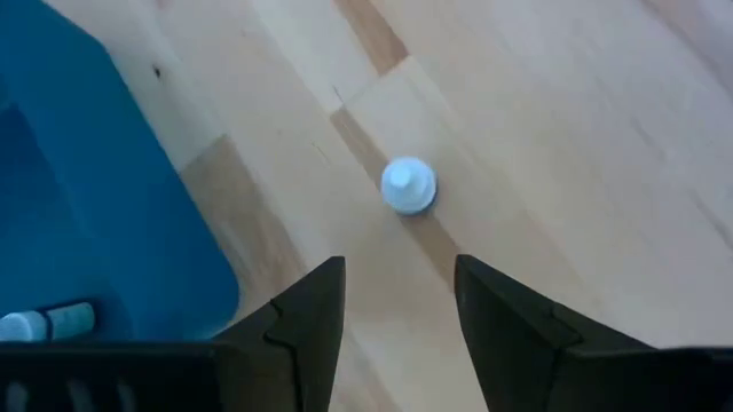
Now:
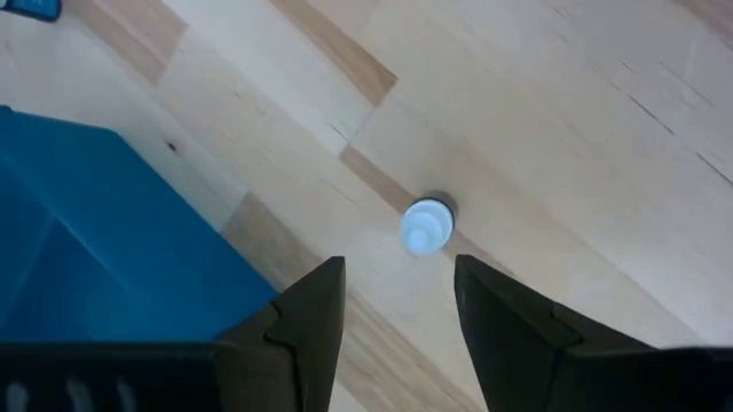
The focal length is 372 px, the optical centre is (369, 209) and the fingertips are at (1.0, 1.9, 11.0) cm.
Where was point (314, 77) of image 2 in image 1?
[328, 35]
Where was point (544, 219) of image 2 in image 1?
[521, 219]
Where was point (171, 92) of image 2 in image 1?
[178, 17]
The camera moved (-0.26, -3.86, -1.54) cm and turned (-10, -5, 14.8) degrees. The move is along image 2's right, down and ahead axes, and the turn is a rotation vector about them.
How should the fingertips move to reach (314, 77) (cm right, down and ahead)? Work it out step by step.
Match in image 1: (328, 35)
Lens distortion: small
Without the rotation = (328, 35) rotated by (10, 5, -14.8) degrees = (302, -34)
Parallax in y = -34 - 77 = -111 px
Pixels from centre = -34 - 209 = -243 px
Depth = (focal length × move down - pixels from centre × move ahead) / parallax = (372 × (-3.86) - (-243) × (-1.54)) / (-111) = (-1435.92 - 374.22) / (-111) = -1810.14 / (-111) = 16.3 cm
Right of the camera = (x - centre x) × depth / focal length = (314 - 369) × 16.3 / 372 = -2.4 cm
Down from the camera = (y - centre y) × depth / focal length = (77 - 209) × 16.3 / 372 = -5.8 cm
Offset = (right, down, depth) - fingertips = (-2.4, -5.8, 16.3) - (1.0, 1.9, 11.0) = (-3.4, -7.7, 5.3) cm
Between the fingers? no
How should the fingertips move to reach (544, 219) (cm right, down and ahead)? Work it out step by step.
Match in image 1: (521, 219)
Lens distortion: small
Without the rotation = (521, 219) rotated by (10, 5, -14.8) degrees = (552, 107)
Parallax in y = 107 - 219 = -112 px
Pixels from centre = 107 - 209 = -102 px
Depth = (focal length × move down - pixels from centre × move ahead) / parallax = (372 × (-3.86) - (-102) × (-1.54)) / (-112) = (-1435.92 - 157.08) / (-112) = -1593 / (-112) = 14.2 cm
Right of the camera = (x - centre x) × depth / focal length = (544 - 369) × 14.2 / 372 = 6.7 cm
Down from the camera = (y - centre y) × depth / focal length = (219 - 209) × 14.2 / 372 = 0.4 cm
Offset = (right, down, depth) - fingertips = (6.7, 0.4, 14.2) - (1.0, 1.9, 11.0) = (5.7, -1.5, 3.2) cm
Between the fingers? no
